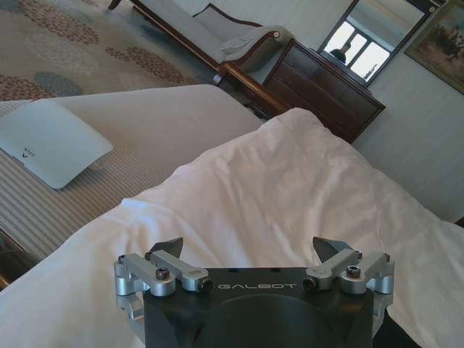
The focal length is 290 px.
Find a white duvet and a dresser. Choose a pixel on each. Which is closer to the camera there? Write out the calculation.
White duvet: pixel (249, 204), depth ~ 52.8 cm
Dresser: pixel (303, 79), depth ~ 284.5 cm
Depths: 52.8 < 284.5
Closer to the camera: white duvet
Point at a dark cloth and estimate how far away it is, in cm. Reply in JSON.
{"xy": [337, 54], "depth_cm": 303.6}
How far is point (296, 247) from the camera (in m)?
0.54
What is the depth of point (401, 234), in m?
0.93
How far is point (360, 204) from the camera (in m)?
0.90
